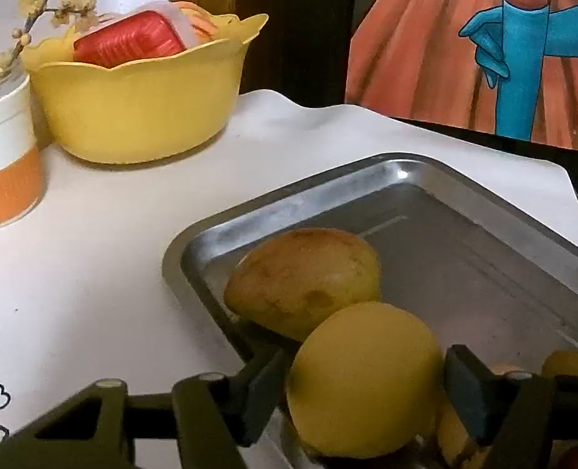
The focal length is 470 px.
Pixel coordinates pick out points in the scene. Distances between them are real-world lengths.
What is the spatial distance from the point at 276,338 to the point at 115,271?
109 millimetres

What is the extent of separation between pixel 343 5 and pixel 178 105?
0.408m

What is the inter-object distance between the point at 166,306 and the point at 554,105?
0.653 metres

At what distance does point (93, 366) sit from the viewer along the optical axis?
7.94 inches

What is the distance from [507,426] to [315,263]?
4.71 inches

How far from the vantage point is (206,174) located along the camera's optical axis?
0.354 m

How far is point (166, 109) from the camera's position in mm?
316

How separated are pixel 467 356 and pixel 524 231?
0.521ft

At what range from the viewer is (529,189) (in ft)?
1.160

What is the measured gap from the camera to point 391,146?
403 millimetres

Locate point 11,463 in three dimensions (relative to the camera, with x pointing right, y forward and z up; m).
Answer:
(-0.048, 0.061, -0.037)

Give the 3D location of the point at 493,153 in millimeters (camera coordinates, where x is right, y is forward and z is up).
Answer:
(195, 413, 80)

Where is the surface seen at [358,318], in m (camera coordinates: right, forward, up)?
(0.024, 0.162, -0.030)

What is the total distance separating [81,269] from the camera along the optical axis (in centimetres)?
26.0

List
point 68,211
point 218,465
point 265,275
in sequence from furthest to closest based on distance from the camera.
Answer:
point 68,211 → point 265,275 → point 218,465

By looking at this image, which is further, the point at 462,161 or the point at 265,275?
the point at 462,161

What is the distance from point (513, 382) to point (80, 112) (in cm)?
31.4

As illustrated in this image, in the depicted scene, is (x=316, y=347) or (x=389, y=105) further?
(x=389, y=105)

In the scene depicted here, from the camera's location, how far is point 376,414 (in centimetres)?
14.5

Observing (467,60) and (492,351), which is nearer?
(492,351)

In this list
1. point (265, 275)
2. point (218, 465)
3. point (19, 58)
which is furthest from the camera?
point (19, 58)

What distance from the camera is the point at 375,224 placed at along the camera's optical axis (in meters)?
0.287

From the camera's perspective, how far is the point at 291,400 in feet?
0.523
